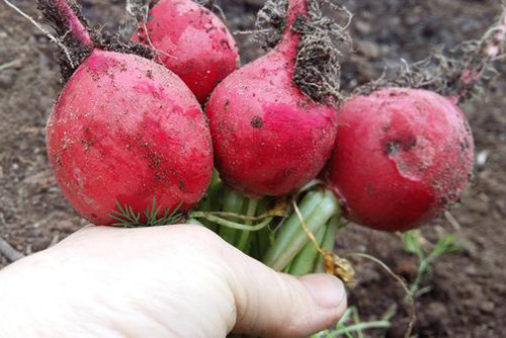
the red radish at (400, 157) grip opening: 1.9 inches
length of the green leaf at (149, 215): 0.9 inches
the green radish stem at (296, 230) span across: 0.4 inches
lens-to-red radish at (400, 157) distance: 12.4 inches
the green radish stem at (296, 230) depth: 12.9 inches
range to the green leaf at (149, 215): 11.3 inches
